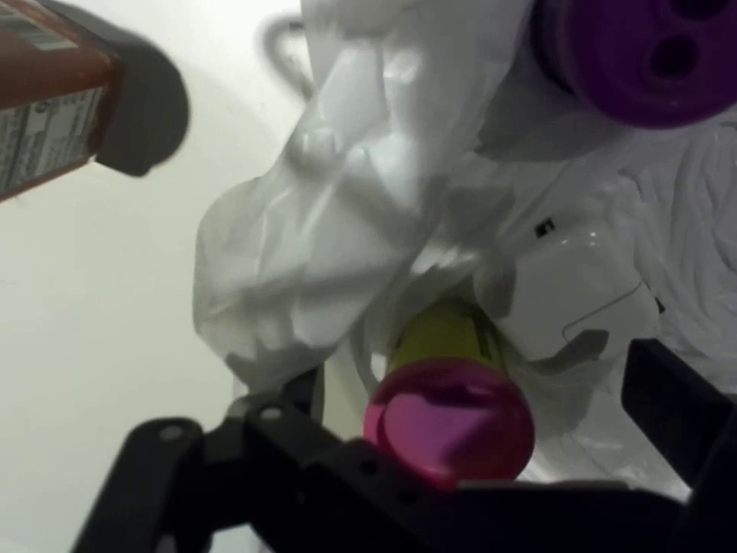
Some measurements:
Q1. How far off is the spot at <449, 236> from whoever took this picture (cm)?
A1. roughly 18.6 cm

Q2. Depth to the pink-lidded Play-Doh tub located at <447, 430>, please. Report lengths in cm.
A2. roughly 16.7 cm

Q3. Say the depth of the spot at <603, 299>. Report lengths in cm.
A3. roughly 17.0 cm

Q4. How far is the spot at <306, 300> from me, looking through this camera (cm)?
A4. roughly 13.9 cm

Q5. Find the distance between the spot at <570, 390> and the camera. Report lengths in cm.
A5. roughly 21.3 cm

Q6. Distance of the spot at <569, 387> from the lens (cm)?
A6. roughly 21.2 cm

